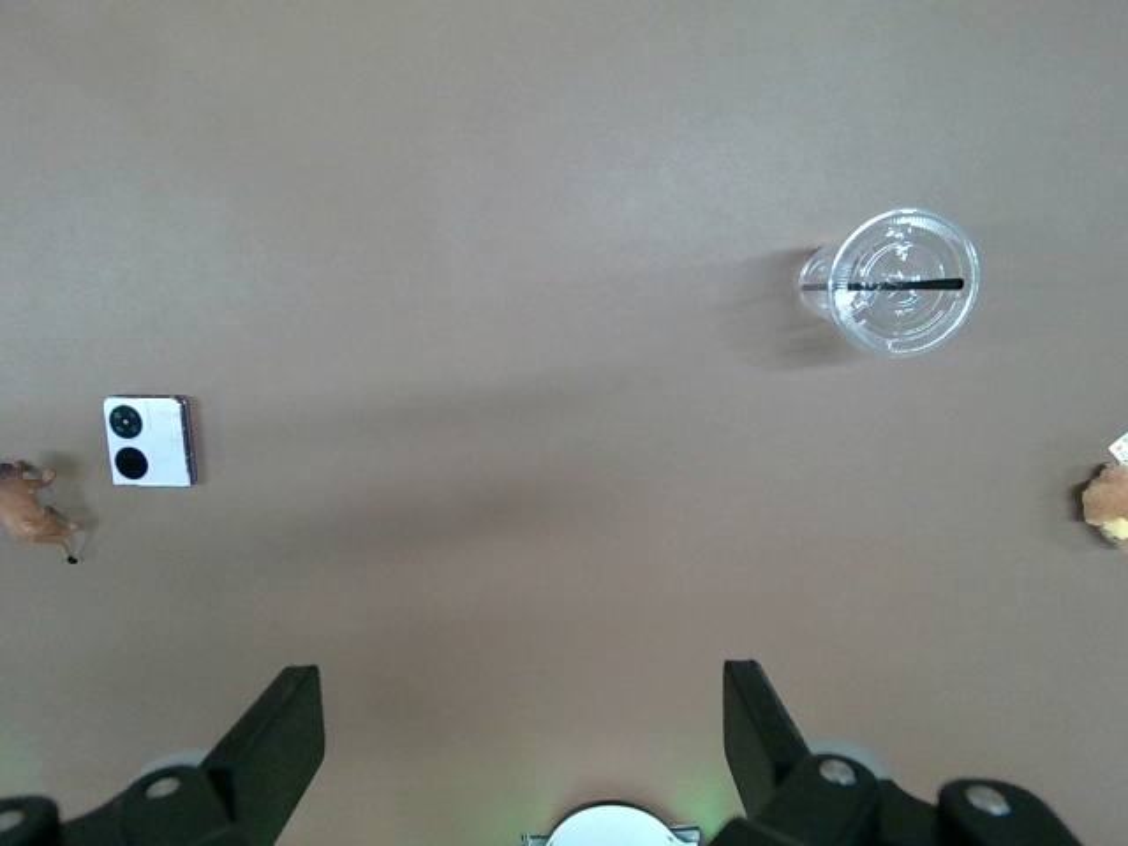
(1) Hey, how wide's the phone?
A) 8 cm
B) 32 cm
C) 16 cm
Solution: A)
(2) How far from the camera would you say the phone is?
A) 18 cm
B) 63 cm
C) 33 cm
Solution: B)
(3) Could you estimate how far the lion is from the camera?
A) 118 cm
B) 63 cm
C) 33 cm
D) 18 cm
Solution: B)
